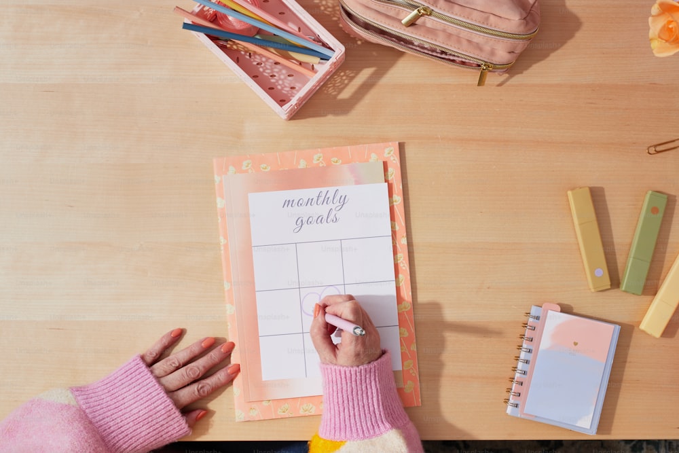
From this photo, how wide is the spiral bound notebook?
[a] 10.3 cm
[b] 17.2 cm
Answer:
a
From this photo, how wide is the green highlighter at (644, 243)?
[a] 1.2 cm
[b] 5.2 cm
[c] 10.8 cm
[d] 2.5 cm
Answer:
d
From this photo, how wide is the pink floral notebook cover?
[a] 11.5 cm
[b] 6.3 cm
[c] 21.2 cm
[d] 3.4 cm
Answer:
c
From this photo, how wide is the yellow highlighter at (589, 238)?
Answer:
2.5 cm.
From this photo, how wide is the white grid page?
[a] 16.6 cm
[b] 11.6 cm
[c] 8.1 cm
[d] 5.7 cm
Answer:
a
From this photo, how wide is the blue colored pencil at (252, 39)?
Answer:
0.8 cm.
